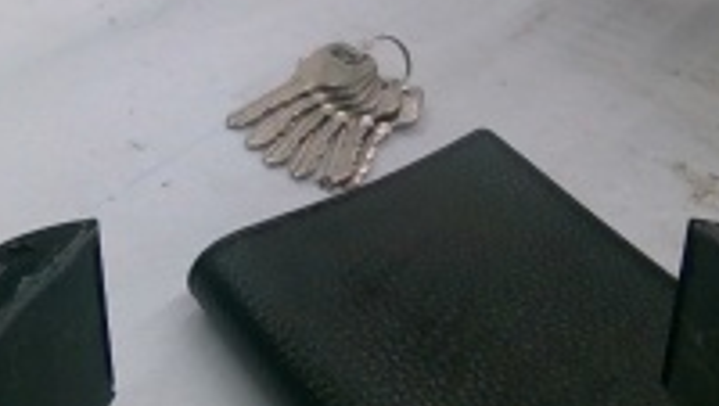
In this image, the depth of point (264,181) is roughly 0.228 m.
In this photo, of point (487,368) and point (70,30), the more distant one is point (70,30).
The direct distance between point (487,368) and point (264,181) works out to 0.093 m.
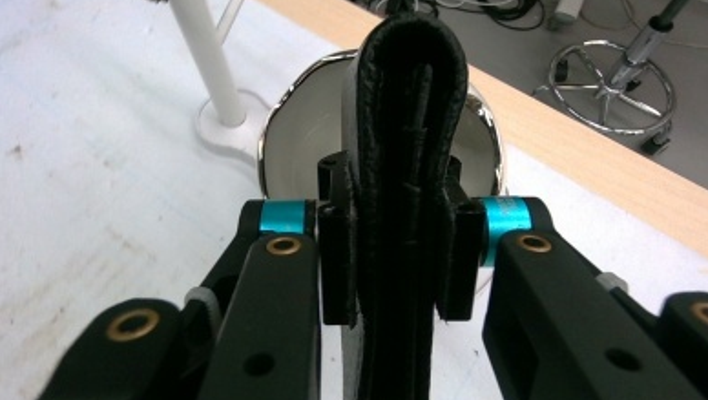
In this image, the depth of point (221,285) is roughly 0.078 m.
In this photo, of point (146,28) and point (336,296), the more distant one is point (146,28).
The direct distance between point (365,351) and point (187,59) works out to 0.346 m.
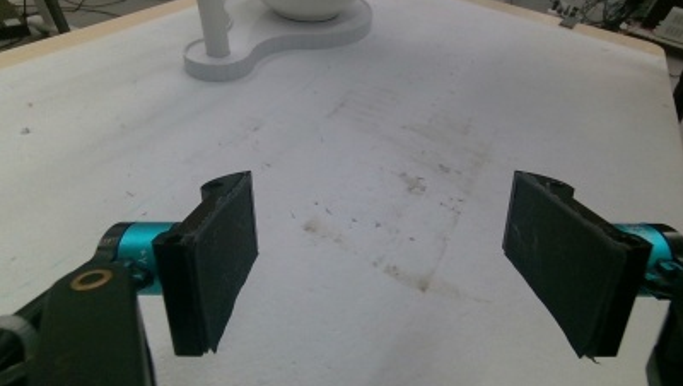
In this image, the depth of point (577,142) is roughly 0.299 m.
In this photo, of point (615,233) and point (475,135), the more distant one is point (475,135).
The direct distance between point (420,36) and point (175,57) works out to 0.264 m.
